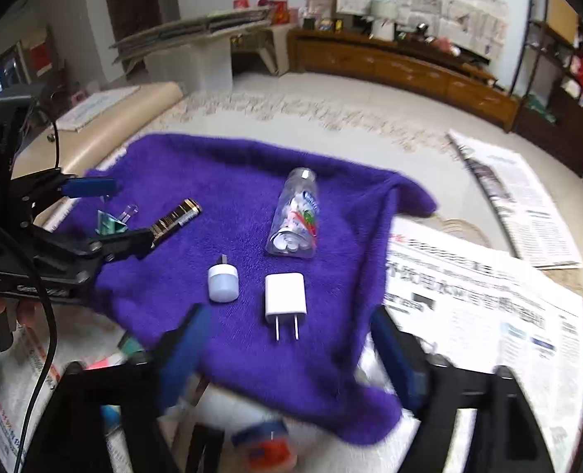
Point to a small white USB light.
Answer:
(223, 282)

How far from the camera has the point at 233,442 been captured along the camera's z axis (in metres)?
0.116

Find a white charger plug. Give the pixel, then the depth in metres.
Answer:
(285, 294), 0.163 metres

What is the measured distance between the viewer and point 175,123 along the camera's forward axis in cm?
39.7

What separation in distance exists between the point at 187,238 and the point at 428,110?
5.739 feet

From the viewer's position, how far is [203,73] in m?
1.213

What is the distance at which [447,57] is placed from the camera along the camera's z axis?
1.192m

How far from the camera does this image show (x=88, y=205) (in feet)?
0.773

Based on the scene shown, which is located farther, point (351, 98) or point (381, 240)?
point (351, 98)

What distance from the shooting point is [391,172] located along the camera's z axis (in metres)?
0.222

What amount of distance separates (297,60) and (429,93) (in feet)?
3.474

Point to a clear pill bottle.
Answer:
(296, 219)

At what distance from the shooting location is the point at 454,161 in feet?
1.017

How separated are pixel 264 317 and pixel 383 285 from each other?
0.088 meters

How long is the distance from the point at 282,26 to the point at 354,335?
215.8cm

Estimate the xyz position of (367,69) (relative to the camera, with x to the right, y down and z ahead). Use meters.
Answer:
(0.564, -1.249, 1.536)

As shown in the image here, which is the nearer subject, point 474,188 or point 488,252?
point 488,252

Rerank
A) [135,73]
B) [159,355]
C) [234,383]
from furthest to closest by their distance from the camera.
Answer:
[135,73] > [234,383] > [159,355]

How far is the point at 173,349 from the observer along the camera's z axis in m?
0.074

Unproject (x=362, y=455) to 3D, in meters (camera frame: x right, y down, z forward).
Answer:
(0.048, 0.146, 0.118)
